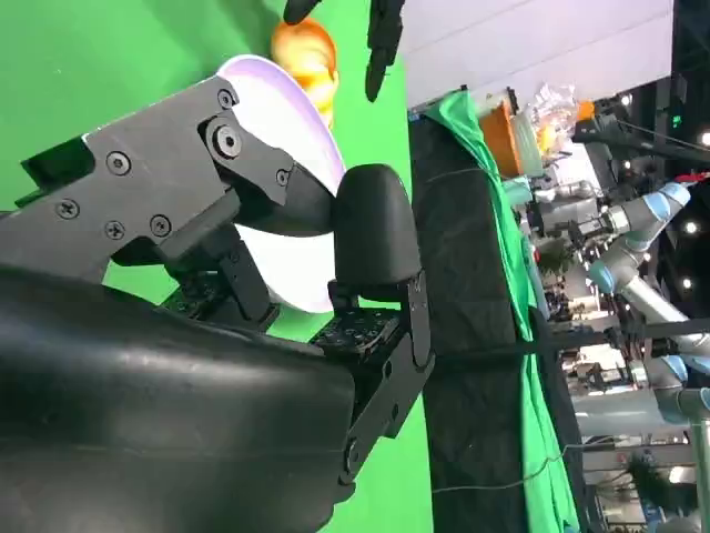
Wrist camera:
[request] Need the closer of the point at (x=295, y=142) and the point at (x=427, y=241) to the camera.
(A) the point at (x=427, y=241)
(B) the point at (x=295, y=142)
[reply] B
[request] what depth is the point at (x=12, y=168) at
(A) 35.6 cm
(B) 20.5 cm
[reply] B
[request] Estimate the camera's range to the point at (x=627, y=280).
(A) 479.7 cm
(B) 985.8 cm
(C) 233.4 cm
(D) 113.6 cm
[reply] D
[request] Out of the point at (x=301, y=254) and the point at (x=669, y=205), which one is the farther away?
(A) the point at (x=669, y=205)
(B) the point at (x=301, y=254)
[reply] A
